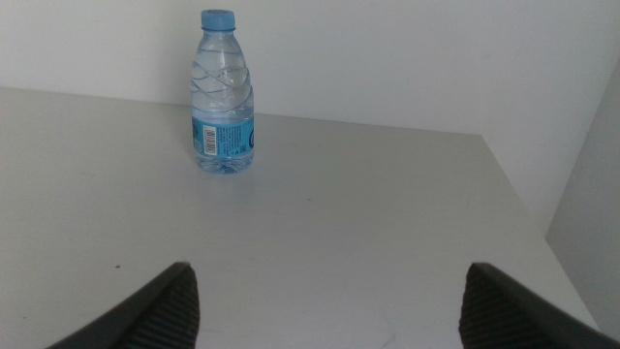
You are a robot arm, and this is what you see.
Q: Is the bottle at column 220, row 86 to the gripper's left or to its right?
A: Left.
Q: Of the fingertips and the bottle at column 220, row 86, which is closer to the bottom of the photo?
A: The fingertips.
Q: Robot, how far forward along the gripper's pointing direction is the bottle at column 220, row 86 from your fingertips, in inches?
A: 13.8 in.
